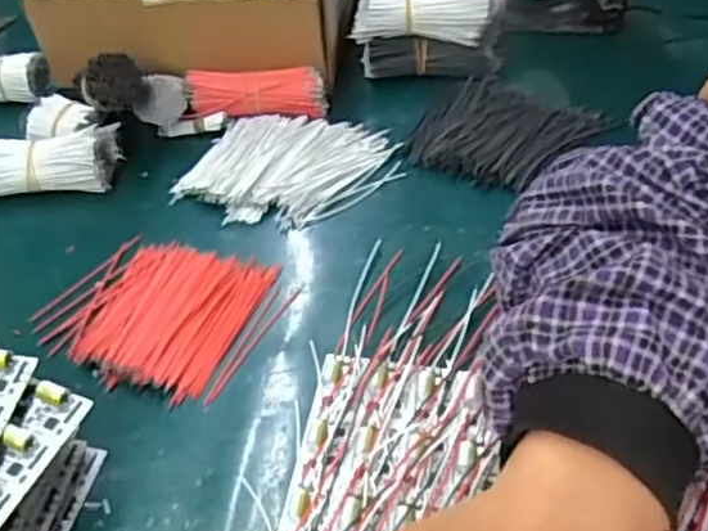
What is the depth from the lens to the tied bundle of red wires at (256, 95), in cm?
53.8
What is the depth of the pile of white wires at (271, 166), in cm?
50.1
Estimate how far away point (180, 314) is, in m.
0.413
